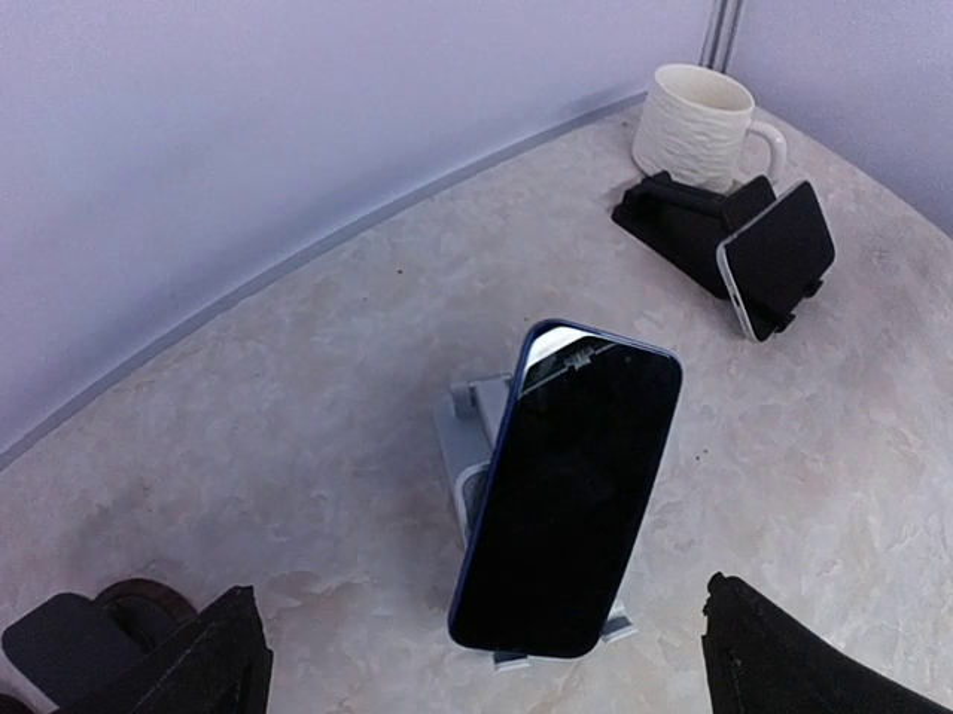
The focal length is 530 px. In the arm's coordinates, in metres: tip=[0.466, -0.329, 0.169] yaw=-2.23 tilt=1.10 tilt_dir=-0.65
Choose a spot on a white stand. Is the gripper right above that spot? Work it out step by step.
White stand: pixel (468, 415)
Going straight down, the gripper lands at: (492, 663)
Error right in the picture ≈ -0.010 m
Error up in the picture ≈ 0.130 m
Picture right, in the arm's axes = (cos(yaw), sin(yaw)) = (cos(-2.23), sin(-2.23)) = (-0.612, -0.790)
Picture up, in the arm's axes = (-sin(yaw), cos(yaw)) = (0.790, -0.612)
Move = error right * picture right + error up * picture up = -0.010 * (-0.612, -0.790) + 0.130 * (0.790, -0.612) = (0.109, -0.072) m
Target = tip + move = (0.466, -0.329) + (0.109, -0.072) = (0.575, -0.401) m
Distance to move = sqrt(0.109^2 + (-0.072)^2) = 0.131 m
Lined up (within 0.02 m)? 0.131 >= 0.02, so no
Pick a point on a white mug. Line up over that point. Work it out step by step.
White mug: pixel (696, 122)
Going straight down, the gripper lands at: (492, 663)
Error right in the picture ≈ 0.172 m
Error up in the picture ≈ 0.345 m
Picture right, in the arm's axes = (cos(yaw), sin(yaw)) = (cos(-2.23), sin(-2.23)) = (-0.612, -0.790)
Picture up, in the arm's axes = (-sin(yaw), cos(yaw)) = (0.790, -0.612)
Move = error right * picture right + error up * picture up = 0.172 * (-0.612, -0.790) + 0.345 * (0.790, -0.612) = (0.167, -0.347) m
Target = tip + move = (0.466, -0.329) + (0.167, -0.347) = (0.633, -0.676) m
Distance to move = sqrt(0.167^2 + (-0.347)^2) = 0.385 m
Lined up before moving (within 0.02 m)? 0.385 >= 0.02, so no
